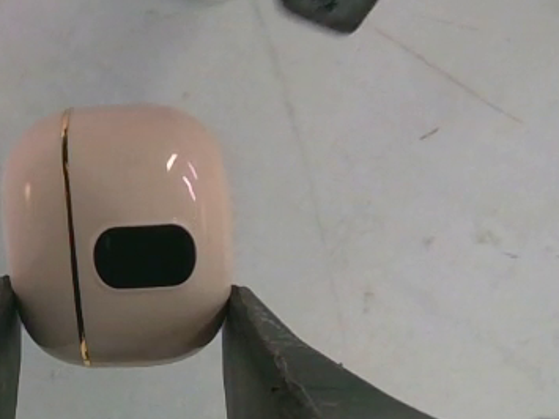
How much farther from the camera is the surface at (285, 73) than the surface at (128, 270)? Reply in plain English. 12.4 cm more distance.
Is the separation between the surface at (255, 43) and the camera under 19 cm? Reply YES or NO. NO.
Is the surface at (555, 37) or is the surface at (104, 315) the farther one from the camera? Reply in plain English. I think the surface at (555, 37).
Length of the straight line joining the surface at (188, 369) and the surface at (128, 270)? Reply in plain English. I'd say 12.2 cm.
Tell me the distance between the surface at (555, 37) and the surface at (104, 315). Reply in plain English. Roughly 18.0 cm in a straight line.
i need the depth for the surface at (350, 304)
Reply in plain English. Roughly 23.3 cm from the viewpoint.
